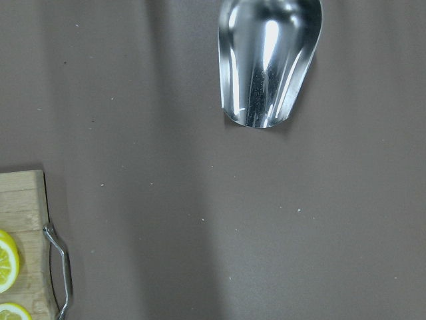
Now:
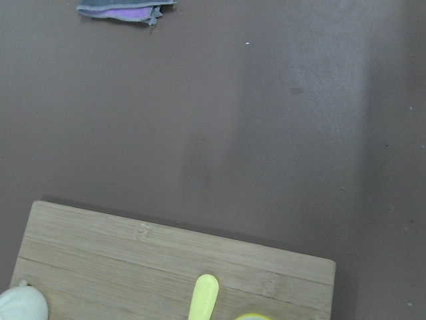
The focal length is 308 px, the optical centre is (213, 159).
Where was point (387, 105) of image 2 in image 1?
[57, 26]
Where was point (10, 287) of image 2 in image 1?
out of view
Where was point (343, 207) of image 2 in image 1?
[42, 125]
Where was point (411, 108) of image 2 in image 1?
[75, 25]
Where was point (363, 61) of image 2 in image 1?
out of view
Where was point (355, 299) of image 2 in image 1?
[65, 193]
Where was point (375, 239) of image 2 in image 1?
[70, 143]
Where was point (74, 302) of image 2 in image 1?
out of view
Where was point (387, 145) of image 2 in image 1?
[63, 62]
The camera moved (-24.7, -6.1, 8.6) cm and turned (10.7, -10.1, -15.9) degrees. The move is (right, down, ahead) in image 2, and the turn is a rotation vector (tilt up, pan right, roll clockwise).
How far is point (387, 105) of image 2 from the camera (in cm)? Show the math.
Same point in image 1: (57, 26)
Lens distortion: small
Without the rotation = (57, 26) rotated by (-10.7, 10.1, 15.9) degrees = (156, 69)
Disparity in x = 156 − 387 = -231 px
Pixels from centre = 156 − 213 = -57 px
Depth = (focal length × move right − pixels from centre × move ahead) / disparity = (308 × (-24.7) − (-57) × 8.6) / (-231) = (-7607.6 − (-490.2)) / (-231) = -7117.4 / (-231) = 30.8 cm
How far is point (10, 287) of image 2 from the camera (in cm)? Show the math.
Same point in image 1: out of view, so can't triangulate
Depth ≈ 33.7 cm
